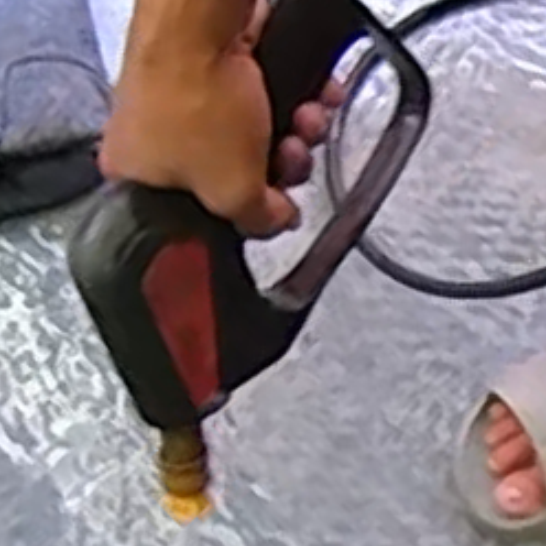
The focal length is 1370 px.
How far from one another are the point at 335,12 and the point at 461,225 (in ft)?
2.22

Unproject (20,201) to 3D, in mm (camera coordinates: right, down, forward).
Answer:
(-225, -64, 1229)

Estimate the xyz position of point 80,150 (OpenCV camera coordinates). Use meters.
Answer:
(-0.172, -0.109, 1.225)

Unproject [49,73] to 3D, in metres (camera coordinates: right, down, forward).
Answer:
(-0.202, -0.180, 1.230)

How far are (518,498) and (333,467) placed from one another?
0.500 ft

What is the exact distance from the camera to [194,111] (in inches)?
20.38

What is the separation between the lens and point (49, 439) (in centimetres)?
114.9

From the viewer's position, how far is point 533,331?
1186 millimetres

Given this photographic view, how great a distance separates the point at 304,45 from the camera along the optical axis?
22.82 inches

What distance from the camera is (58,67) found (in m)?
1.23

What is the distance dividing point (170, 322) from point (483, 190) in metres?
0.74

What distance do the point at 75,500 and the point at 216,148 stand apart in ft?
2.14

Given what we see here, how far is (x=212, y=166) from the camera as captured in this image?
0.53 metres

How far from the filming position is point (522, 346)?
1.18 metres

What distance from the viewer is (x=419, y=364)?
3.882ft

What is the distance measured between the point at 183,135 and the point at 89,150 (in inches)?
28.21

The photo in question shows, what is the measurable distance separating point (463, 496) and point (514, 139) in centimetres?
36.3

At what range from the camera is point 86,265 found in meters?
0.54
